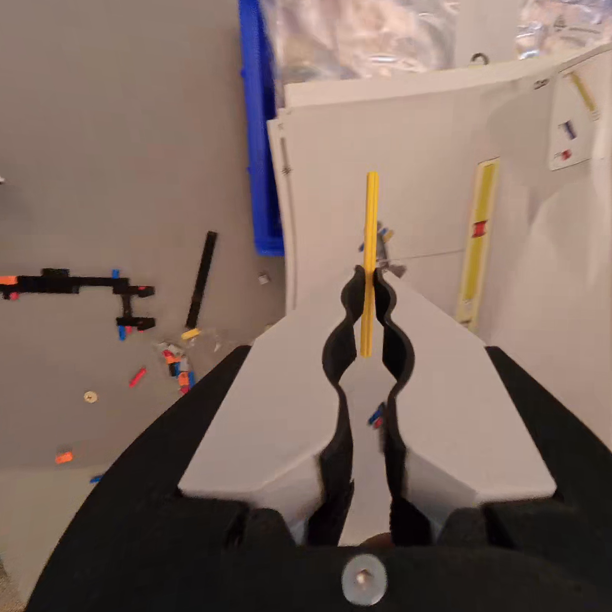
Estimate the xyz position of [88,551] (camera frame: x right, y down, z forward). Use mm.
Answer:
(-30, 35, 61)

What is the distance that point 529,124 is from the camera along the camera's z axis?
17.4 cm

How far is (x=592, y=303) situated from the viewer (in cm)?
13.4

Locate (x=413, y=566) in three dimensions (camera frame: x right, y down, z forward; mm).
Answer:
(14, 34, 49)

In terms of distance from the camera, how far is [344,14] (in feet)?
0.75

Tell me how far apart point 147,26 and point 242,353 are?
403 millimetres

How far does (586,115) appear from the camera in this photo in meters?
0.15

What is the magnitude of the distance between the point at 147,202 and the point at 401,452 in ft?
1.32

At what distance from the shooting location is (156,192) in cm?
41.1

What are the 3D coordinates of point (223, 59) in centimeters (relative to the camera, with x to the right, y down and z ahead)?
(-7.0, -22.5, 37.8)

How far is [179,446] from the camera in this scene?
0.07 m

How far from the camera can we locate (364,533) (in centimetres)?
41.6

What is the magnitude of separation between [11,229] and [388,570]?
49.1 cm

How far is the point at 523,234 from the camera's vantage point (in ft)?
0.53

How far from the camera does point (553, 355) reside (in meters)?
0.14
